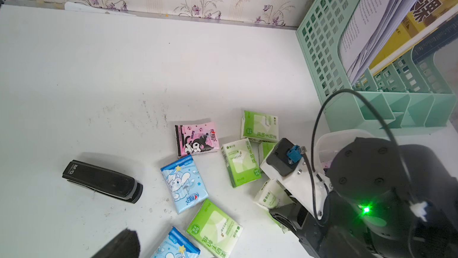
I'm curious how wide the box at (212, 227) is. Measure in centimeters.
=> 7.1
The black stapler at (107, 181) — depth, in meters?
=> 0.285
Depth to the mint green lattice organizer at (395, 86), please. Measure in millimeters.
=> 484
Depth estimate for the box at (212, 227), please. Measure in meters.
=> 0.306
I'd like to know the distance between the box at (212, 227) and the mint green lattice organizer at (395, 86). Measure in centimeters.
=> 51.4
